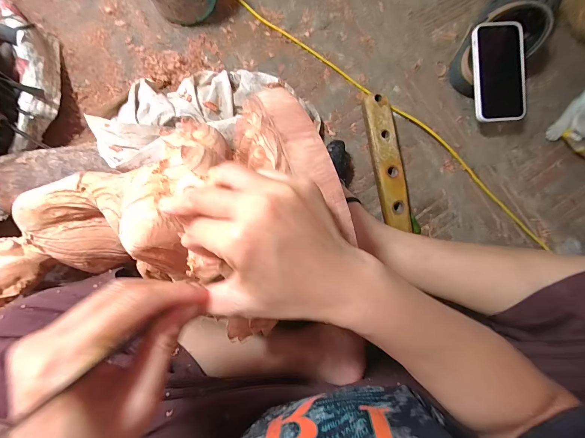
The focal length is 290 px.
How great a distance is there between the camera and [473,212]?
0.491m

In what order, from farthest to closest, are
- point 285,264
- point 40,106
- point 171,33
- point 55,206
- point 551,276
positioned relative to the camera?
point 171,33 → point 40,106 → point 551,276 → point 55,206 → point 285,264

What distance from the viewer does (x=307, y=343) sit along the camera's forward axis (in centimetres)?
37.5

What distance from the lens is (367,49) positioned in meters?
0.501

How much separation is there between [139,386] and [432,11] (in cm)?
67.6

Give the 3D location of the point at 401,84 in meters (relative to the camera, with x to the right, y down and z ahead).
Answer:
(0.190, -0.235, 0.502)

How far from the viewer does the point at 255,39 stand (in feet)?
1.601

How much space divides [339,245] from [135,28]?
0.519 m

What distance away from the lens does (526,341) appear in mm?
327

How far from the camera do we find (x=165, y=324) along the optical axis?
0.162 meters

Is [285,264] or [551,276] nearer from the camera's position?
[285,264]

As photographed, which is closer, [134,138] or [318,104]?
[134,138]

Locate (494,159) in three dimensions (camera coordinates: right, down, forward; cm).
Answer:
(35.1, -10.4, 50.0)

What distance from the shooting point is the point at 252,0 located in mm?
489

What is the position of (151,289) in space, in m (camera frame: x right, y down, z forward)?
(-0.076, 0.038, 0.155)

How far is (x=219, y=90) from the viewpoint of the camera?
38.7 cm

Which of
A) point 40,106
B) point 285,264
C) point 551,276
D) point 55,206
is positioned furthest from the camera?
point 40,106

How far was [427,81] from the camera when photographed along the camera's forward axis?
50.3cm

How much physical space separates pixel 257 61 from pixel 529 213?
0.531 m

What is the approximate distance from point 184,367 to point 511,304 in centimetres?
36.8

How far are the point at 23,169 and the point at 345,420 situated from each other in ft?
1.457

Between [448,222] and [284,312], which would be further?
[448,222]

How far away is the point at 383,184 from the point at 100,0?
543 mm
